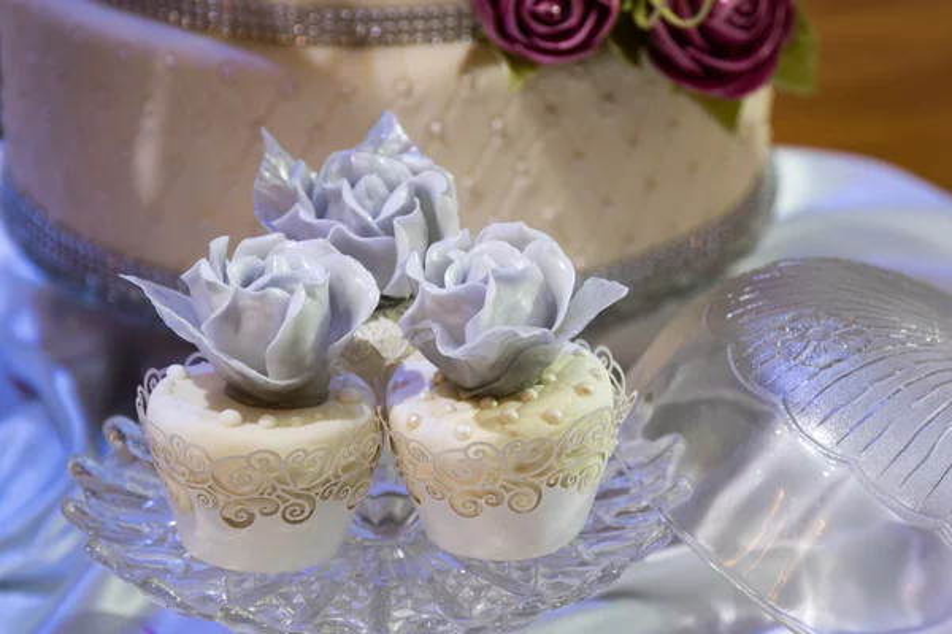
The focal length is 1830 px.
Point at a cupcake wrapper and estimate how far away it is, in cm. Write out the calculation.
Position in the image: (514, 484)
Opposite edges: (419, 515), (613, 449)
Apparent size = √((613 − 419)² + (515 − 449)²) = 205 px
Real size ≈ 5.7 cm
Distance = focal length × real size ÷ apparent size = 1830 × 5.7 ÷ 205 = 50.9 cm
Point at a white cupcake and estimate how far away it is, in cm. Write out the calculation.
Position in the image: (264, 406)
Opposite edges: (257, 571), (273, 235)
Apparent size = √((273 − 257)² + (571 − 235)²) = 336 px
Real size ≈ 9.3 cm
Distance = focal length × real size ÷ apparent size = 1830 × 9.3 ÷ 336 = 50.7 cm
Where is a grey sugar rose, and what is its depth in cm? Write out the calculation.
Position in the image: (268, 316)
Opposite edges: (126, 278), (367, 316)
Apparent size = √((367 − 126)² + (316 − 278)²) = 244 px
Real size ≈ 6.7 cm
Distance = focal length × real size ÷ apparent size = 1830 × 6.7 ÷ 244 = 50.2 cm
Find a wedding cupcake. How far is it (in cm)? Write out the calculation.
Position in the image: (502, 395)
Opposite edges: (502, 224), (505, 560)
Apparent size = √((505 − 502)² + (560 − 224)²) = 336 px
Real size ≈ 9.3 cm
Distance = focal length × real size ÷ apparent size = 1830 × 9.3 ÷ 336 = 50.7 cm
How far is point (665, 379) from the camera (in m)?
0.603
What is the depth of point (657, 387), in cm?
60.2
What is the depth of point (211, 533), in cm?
51.7
